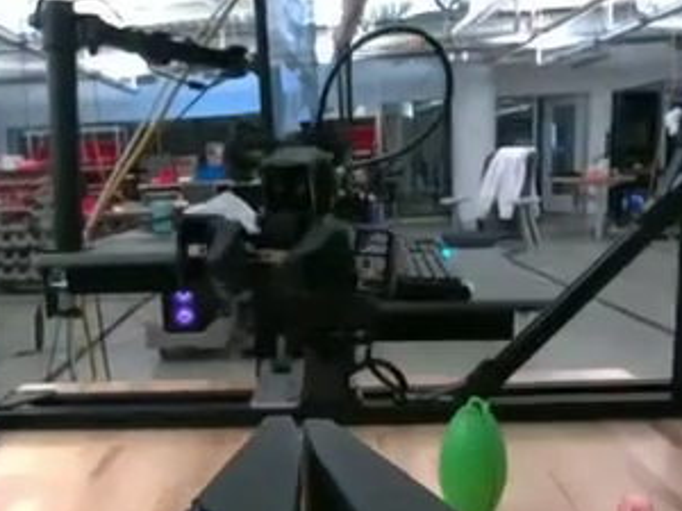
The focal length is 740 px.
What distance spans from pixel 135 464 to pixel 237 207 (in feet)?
0.860

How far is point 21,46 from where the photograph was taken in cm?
463.8

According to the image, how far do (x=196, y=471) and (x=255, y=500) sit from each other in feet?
1.988

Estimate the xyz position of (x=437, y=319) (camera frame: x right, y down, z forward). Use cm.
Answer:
(12.7, 8.8, 102.3)

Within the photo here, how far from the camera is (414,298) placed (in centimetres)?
106.7

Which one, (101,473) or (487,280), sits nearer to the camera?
(101,473)

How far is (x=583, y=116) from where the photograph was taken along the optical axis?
15.984 feet

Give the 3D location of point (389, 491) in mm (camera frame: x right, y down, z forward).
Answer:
(5, 25, 79)

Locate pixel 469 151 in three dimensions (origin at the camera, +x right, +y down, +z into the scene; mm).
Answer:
(784, -647, 4879)

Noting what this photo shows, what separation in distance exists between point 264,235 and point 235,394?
27.8cm

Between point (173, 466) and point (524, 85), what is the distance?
14.934ft

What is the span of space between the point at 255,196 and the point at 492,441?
0.281m

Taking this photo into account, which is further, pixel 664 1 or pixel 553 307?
pixel 664 1

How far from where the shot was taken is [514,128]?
4895mm

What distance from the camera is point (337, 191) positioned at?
2.069 feet

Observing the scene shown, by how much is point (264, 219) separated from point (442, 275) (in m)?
0.568

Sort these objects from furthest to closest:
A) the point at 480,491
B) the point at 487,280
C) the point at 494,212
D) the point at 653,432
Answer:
the point at 494,212 > the point at 487,280 > the point at 653,432 > the point at 480,491

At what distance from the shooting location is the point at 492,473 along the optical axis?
53.8 centimetres

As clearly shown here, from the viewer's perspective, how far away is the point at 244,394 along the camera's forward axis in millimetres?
816

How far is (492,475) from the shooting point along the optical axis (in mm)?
538

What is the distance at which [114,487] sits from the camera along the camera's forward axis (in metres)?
0.610

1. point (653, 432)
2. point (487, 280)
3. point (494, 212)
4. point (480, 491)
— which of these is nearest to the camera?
point (480, 491)
